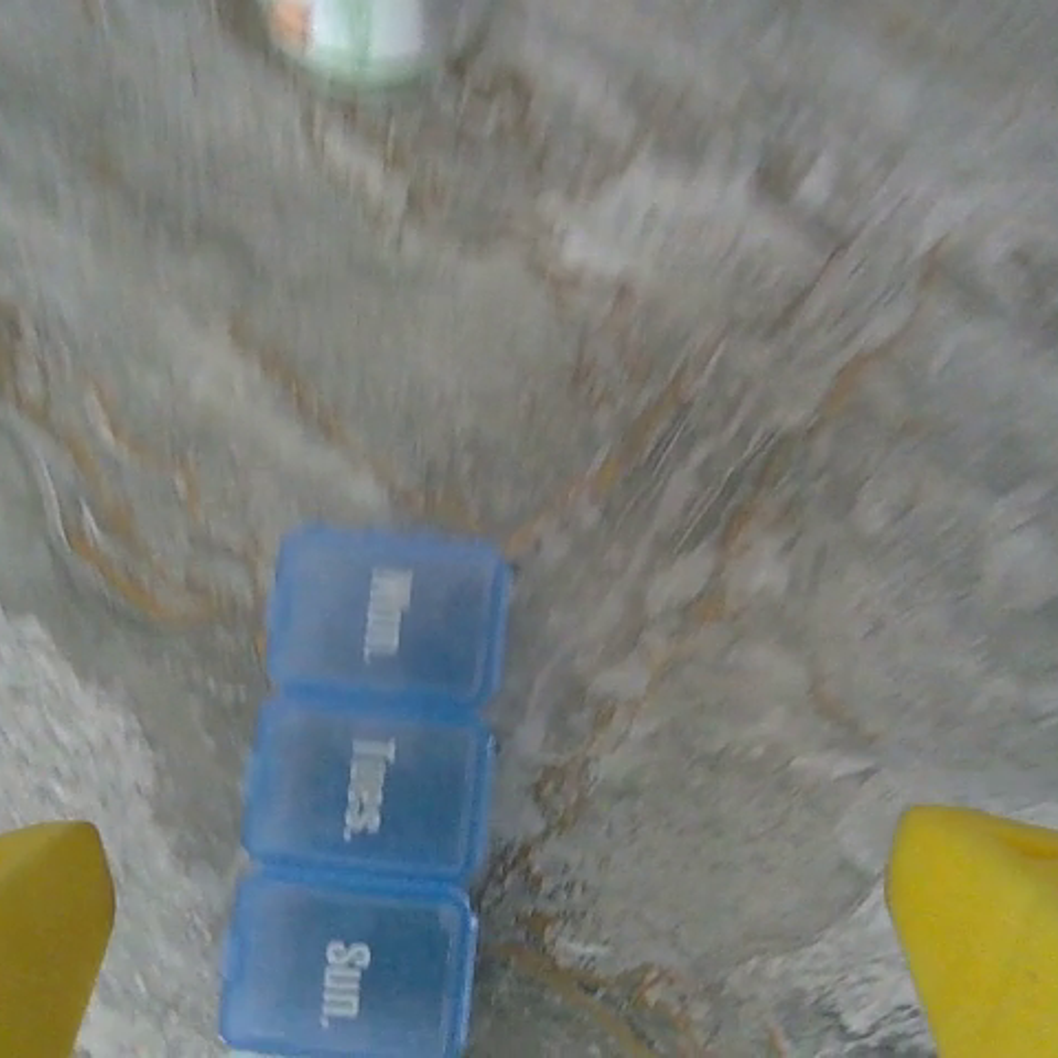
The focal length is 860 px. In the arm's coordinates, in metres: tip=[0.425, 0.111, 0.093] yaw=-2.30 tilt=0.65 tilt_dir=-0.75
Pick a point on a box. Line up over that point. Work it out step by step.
Box: pixel (369, 796)
Going straight down, the gripper lands at: (494, 808)
Offset right in the image ≈ -0.021 m
Offset up in the image ≈ 0.003 m
Image right, in the arm's axes = (cos(yaw), sin(yaw)) = (cos(-2.30), sin(-2.30)) = (-0.666, -0.746)
Image up, in the arm's axes = (-sin(yaw), cos(yaw)) = (0.746, -0.666)
Move = offset right × image right + offset up × image up = -0.021 × (-0.666, -0.746) + 0.003 × (0.746, -0.666) = (0.016, 0.014) m
New position = tip + move = (0.425, 0.111) + (0.016, 0.014) = (0.441, 0.125) m
Length of the move = √(0.016² + 0.014²) = 0.021 m
Lined up to begin with (within 0.02 m)? 0.021 ≥ 0.02, so no
